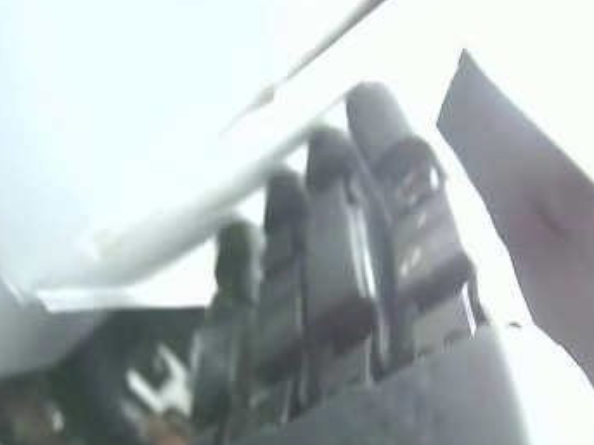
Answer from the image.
Taking 200 mm as the threshold, is the spot at [99, 127] beyond it from the camera?
A) Yes
B) No

B

What is the distance between the camera and the spot at [135, 161]?
A) 303 mm
B) 123 mm
C) 79 mm
D) 193 mm

B

Give the depth of the spot at [106, 28] relative to the camera.
A) 82 mm
B) 128 mm
C) 33 mm
D) 52 mm

B

I'd like the distance from the camera to the spot at [58, 184].
A) 285 mm
B) 83 mm
C) 189 mm
D) 125 mm

D

What distance separates the spot at [172, 4] from the spot at [99, 127]?

30 mm.

Report the depth value at the spot at [283, 28].
A) 549 mm
B) 259 mm
C) 122 mm

C

What's the z-distance of the spot at [288, 25] from the camera?
A) 225 mm
B) 122 mm

B

the camera and the spot at [172, 4] less than 100 mm apart?
A) No
B) Yes

A

